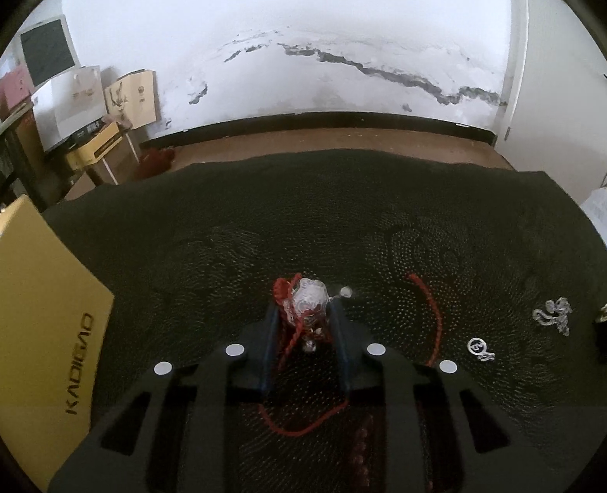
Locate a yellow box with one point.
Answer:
(38, 323)

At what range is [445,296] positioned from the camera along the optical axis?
0.421 feet

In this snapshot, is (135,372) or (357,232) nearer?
(135,372)

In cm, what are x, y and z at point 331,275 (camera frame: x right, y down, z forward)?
(1.7, 1.7, 14.4)

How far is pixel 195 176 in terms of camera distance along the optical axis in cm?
22.7

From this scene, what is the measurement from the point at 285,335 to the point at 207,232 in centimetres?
10.4

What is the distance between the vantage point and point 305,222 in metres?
0.173

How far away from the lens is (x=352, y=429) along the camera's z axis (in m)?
0.087

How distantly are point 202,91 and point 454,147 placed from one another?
1.539 m

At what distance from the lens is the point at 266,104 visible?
1162mm

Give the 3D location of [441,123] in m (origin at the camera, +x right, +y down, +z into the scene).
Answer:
(0.893, -0.792, 1.196)

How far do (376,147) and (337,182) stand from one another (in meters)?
1.088

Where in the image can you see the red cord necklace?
(438, 318)

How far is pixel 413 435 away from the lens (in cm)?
4.0

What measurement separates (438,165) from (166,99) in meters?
1.495

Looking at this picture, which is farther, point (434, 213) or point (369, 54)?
point (369, 54)

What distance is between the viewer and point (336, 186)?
199 mm

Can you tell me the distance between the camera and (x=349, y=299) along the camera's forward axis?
0.133m

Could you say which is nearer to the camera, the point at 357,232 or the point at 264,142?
the point at 357,232
